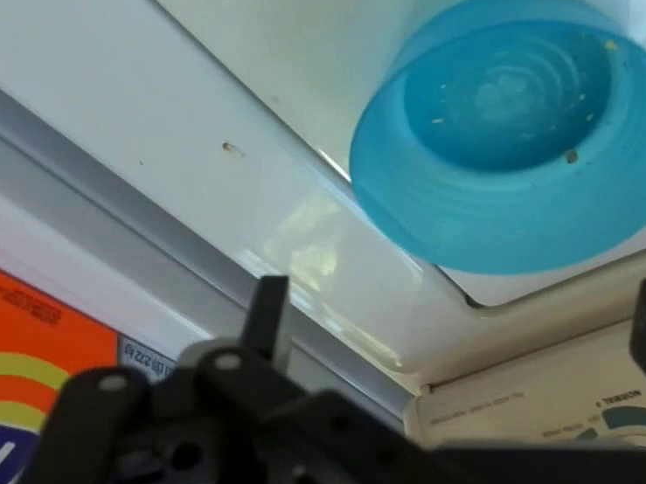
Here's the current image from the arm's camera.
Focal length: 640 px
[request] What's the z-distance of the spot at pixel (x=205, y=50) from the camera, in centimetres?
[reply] 26.4 centimetres
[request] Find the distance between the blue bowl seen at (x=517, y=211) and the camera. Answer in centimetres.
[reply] 29.5 centimetres
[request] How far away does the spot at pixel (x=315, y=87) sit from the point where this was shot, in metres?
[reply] 0.270 metres
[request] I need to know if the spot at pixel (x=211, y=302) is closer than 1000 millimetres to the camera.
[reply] Yep
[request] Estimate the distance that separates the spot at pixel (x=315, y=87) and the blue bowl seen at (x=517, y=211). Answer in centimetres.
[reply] 11.0 centimetres
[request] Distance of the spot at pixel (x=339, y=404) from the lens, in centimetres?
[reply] 9.6 centimetres
